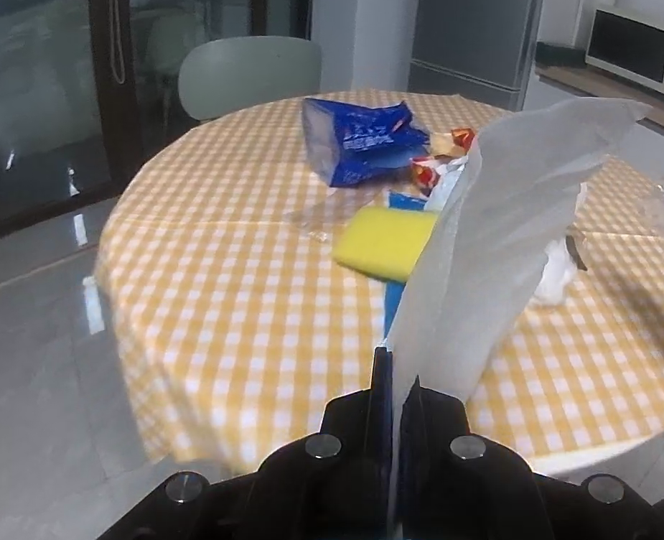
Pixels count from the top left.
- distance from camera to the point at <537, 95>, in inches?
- Roughly 52.7 inches.
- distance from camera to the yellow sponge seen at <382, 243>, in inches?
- Roughly 13.8 inches.
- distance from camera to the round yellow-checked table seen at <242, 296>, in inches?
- Roughly 13.8 inches.
